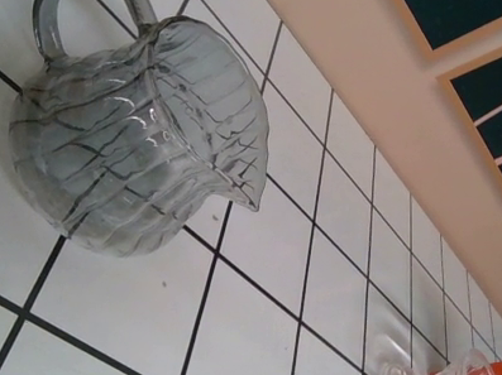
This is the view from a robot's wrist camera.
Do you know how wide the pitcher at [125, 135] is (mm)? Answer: Probably around 116mm.
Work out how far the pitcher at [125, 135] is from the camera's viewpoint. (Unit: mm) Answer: Maybe 208mm.
